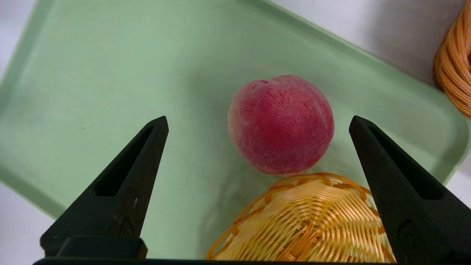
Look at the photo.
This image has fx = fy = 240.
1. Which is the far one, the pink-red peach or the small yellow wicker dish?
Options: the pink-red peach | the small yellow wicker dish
the small yellow wicker dish
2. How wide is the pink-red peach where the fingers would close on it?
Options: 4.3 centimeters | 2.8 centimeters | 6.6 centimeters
6.6 centimeters
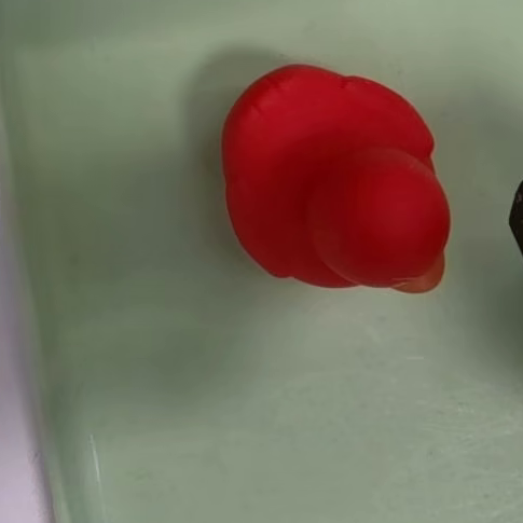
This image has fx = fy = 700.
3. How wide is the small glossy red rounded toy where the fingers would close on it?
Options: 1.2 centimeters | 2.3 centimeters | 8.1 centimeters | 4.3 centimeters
4.3 centimeters
